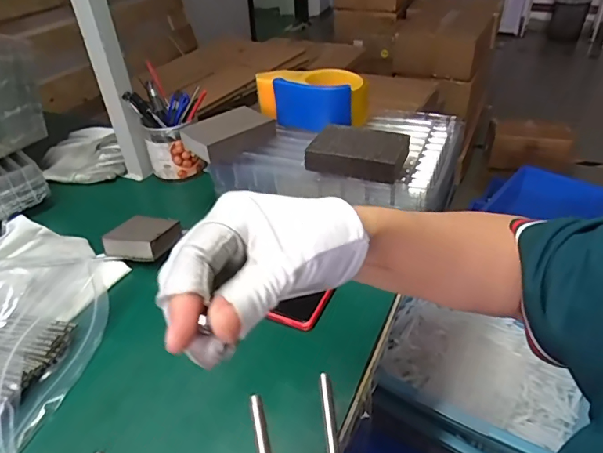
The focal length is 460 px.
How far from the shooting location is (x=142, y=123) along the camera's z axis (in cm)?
63.9

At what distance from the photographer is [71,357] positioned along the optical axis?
0.446 meters

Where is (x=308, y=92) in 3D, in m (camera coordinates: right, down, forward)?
(0.008, -0.165, 0.565)

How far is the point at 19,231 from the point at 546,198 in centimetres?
138.5

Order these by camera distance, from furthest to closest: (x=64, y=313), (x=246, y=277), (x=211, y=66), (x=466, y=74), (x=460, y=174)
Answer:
1. (x=466, y=74)
2. (x=460, y=174)
3. (x=211, y=66)
4. (x=64, y=313)
5. (x=246, y=277)

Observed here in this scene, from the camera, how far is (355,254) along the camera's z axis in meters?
0.255

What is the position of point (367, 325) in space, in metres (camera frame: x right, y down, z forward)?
(0.062, 0.092, 0.429)

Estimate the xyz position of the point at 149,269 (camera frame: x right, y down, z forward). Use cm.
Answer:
(-18.2, 5.1, 55.0)

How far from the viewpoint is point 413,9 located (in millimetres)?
2106

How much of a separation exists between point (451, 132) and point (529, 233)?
0.282 m

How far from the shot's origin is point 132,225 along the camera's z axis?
22.17 inches

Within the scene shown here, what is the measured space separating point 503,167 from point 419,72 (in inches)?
22.91

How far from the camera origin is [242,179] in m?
0.579

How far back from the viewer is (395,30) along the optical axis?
1.890m

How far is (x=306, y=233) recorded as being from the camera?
236 millimetres

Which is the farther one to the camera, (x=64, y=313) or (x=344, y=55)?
(x=344, y=55)

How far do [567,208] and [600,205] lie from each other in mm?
85

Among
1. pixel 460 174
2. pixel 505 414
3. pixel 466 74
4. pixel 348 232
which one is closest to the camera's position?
pixel 348 232

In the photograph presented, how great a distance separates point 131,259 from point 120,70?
0.257m

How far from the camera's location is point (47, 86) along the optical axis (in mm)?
1728

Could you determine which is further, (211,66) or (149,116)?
(211,66)

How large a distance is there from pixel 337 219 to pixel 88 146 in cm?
63.4

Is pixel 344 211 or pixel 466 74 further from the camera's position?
pixel 466 74
